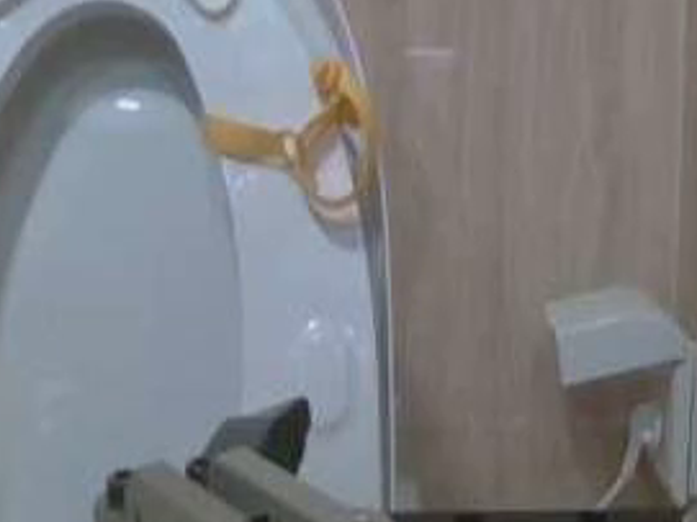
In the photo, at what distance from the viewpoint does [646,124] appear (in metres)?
0.811

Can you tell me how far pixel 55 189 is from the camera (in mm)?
594

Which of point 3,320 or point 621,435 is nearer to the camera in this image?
point 3,320

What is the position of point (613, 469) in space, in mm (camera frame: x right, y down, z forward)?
(272, 160, 830)

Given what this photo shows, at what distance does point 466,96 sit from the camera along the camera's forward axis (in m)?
0.827

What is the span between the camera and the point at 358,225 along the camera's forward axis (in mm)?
512

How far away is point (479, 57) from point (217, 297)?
1.216 feet

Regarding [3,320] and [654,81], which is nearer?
[3,320]

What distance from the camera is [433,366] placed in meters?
0.844

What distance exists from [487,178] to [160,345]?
0.376 meters

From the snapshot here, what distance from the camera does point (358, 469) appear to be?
48.4 cm

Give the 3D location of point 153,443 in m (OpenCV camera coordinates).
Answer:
(-0.125, 0.089, 0.581)

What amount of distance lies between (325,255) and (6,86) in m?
0.226

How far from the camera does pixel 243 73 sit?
54.0 cm

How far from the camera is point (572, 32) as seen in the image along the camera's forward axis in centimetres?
81.5

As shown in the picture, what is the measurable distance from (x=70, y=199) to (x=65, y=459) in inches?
5.04

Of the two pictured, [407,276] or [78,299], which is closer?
[78,299]

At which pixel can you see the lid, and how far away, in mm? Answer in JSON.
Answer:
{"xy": [88, 312], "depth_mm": 587}
